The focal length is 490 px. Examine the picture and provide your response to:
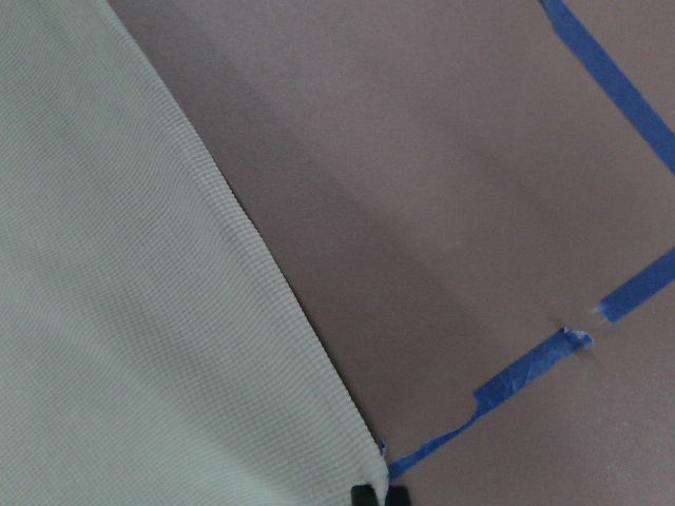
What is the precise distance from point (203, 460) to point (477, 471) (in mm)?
108

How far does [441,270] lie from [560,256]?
4.7 cm

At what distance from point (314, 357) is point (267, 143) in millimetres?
93

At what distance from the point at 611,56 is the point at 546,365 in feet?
0.412

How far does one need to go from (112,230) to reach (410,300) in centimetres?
13.2

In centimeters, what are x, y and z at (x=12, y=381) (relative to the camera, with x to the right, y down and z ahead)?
(-14.4, 5.7, 21.5)

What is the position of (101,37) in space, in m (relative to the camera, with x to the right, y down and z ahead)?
(-0.106, -0.096, 0.217)

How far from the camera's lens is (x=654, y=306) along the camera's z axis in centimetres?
18.8

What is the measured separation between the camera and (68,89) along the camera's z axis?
0.720ft

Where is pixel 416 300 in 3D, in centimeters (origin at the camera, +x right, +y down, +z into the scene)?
(3.1, 2.0, 19.9)

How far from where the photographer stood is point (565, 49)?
0.196 metres

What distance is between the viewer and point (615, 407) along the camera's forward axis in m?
0.188

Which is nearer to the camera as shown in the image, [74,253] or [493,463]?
[493,463]

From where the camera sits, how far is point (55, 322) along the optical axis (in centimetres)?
21.1

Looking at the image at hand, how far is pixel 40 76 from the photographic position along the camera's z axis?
0.222 m

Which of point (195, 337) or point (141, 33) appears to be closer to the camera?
point (195, 337)

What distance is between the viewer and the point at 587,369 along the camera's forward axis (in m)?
0.190

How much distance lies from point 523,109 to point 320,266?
105 millimetres

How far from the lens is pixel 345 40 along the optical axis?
20.8cm

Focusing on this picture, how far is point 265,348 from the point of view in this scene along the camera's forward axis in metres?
0.189

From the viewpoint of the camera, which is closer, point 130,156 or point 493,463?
point 493,463
